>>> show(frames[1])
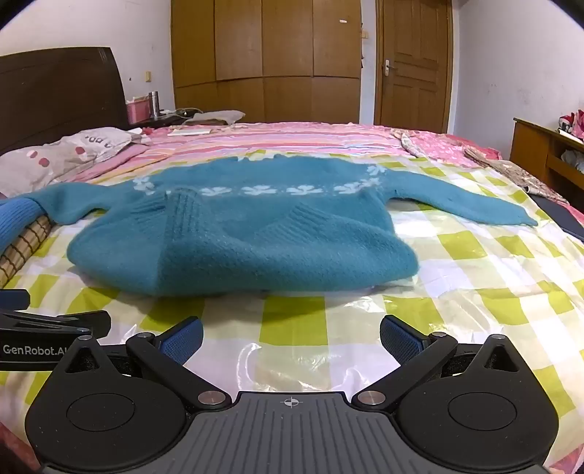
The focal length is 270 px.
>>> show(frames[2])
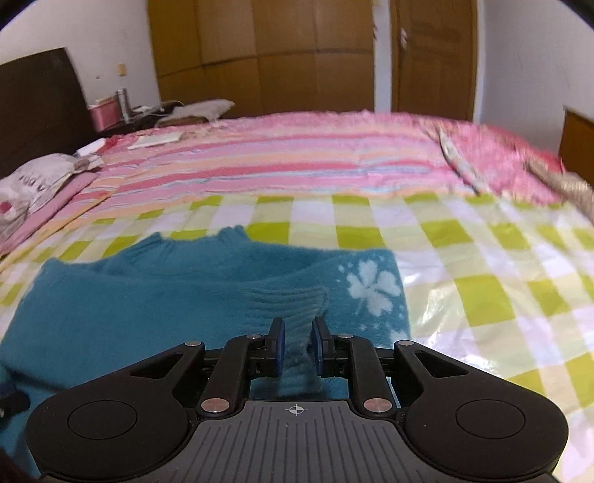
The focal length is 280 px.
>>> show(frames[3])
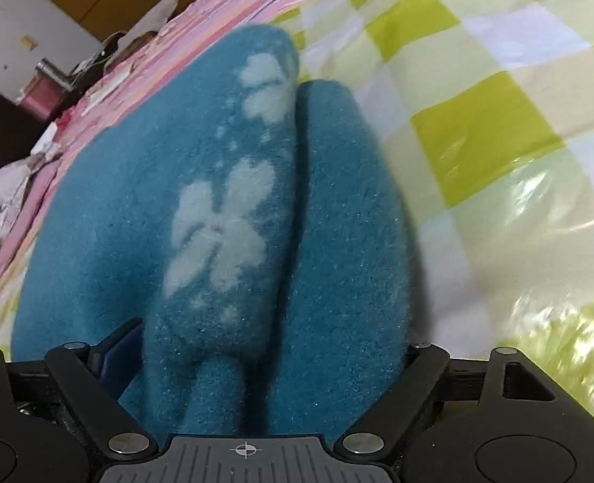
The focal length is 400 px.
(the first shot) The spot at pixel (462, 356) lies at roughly 7.4 centimeters from the camera.
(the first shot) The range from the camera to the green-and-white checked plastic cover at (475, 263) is 28.0 centimeters.
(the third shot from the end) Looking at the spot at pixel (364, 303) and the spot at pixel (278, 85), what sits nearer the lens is the spot at pixel (364, 303).
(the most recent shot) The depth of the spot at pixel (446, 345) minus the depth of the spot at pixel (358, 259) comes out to 2.3 centimeters.
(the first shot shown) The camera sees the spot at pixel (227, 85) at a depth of 200.8 centimeters.
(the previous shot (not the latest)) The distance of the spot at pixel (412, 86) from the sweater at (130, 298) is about 277.0 centimeters.
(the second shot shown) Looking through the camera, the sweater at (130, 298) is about 21.8 centimeters away.
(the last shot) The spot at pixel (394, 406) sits 7.0 centimeters from the camera.
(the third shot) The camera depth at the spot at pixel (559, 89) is 13.9 centimeters.
